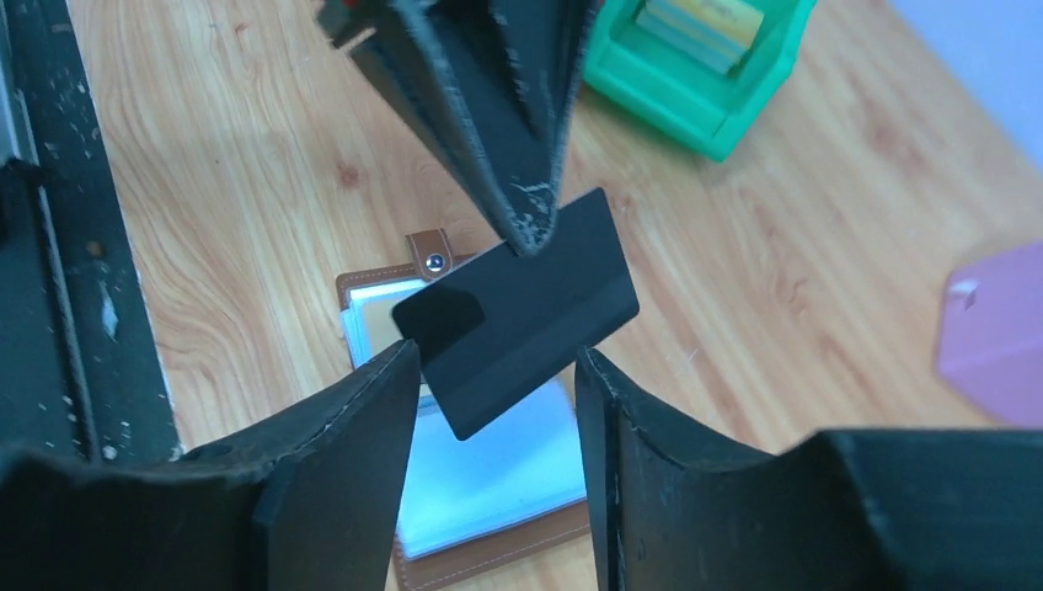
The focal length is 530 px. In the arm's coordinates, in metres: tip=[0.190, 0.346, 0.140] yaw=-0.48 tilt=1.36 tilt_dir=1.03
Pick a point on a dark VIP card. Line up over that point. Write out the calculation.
Dark VIP card: pixel (501, 320)
Where the gripper would land: (478, 382)
Offset right in the image ≈ 0.004 m
Offset up in the image ≈ 0.018 m
Image right, in the arm's axes = (cos(yaw), sin(yaw)) = (cos(-0.48), sin(-0.48)) = (0.887, -0.462)
Image up, in the arm's axes = (-sin(yaw), cos(yaw)) = (0.462, 0.887)
Move = offset right × image right + offset up × image up = 0.004 × (0.887, -0.462) + 0.018 × (0.462, 0.887) = (0.012, 0.014) m
Target = tip + move = (0.190, 0.346) + (0.012, 0.014) = (0.202, 0.360) m
Distance to move = √(0.012² + 0.014²) = 0.018 m
Lined up before the move (within 0.02 m)? 0.018 < 0.02, so yes
